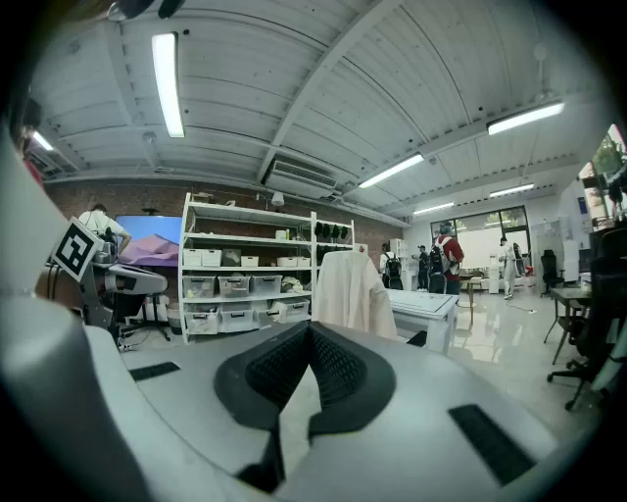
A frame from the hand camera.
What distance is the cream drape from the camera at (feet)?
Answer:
2.1 ft
